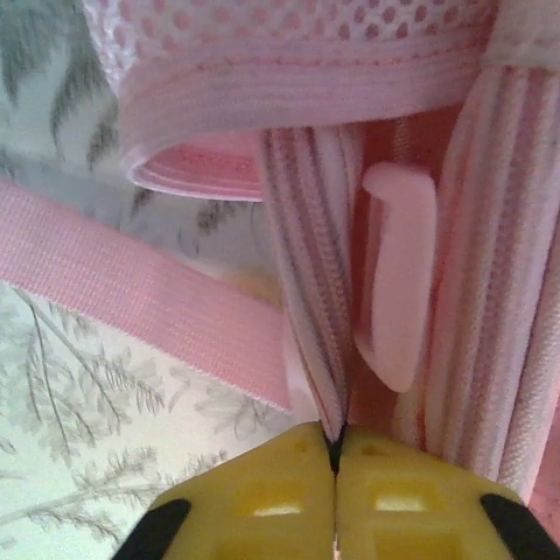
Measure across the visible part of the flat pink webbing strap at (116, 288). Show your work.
True span ≈ 2.5 cm
Edge pixels: (102, 320), (137, 243)
Span in the image = √((137 − 102)² + (320 − 243)²) = 85 px
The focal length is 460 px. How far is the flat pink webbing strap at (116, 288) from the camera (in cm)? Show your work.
Depth = focal length × true span ÷ span in the image = 460 × 2.5 ÷ 85 = 13.5 cm
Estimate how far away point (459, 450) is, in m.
0.078
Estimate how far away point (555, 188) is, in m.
0.066
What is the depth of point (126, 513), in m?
0.162
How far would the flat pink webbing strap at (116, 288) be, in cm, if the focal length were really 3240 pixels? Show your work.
Depth = focal length × true span ÷ span in the image = 3240 × 2.5 ÷ 85 = 95.3 cm
